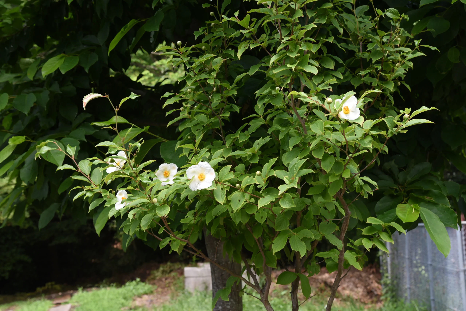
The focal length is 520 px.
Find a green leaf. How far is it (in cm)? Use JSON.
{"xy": [436, 231], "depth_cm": 149.6}
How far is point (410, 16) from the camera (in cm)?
175.8
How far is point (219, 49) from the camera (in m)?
1.67
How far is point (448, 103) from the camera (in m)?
1.99
